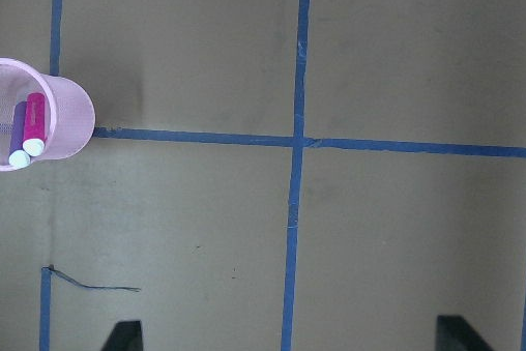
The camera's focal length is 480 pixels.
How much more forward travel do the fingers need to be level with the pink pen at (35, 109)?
248 mm.
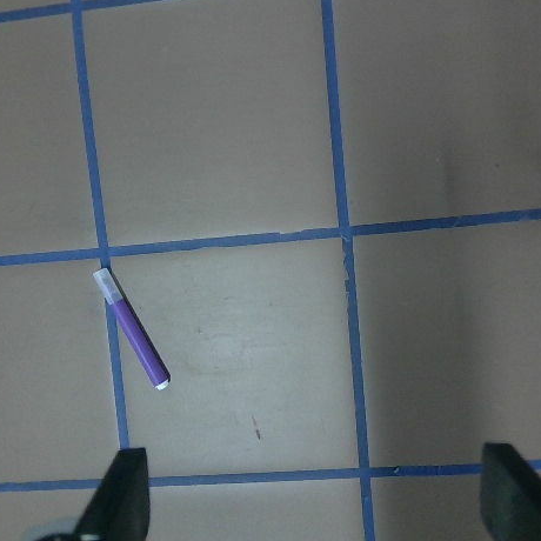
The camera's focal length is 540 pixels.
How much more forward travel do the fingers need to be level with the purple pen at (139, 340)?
373 mm.
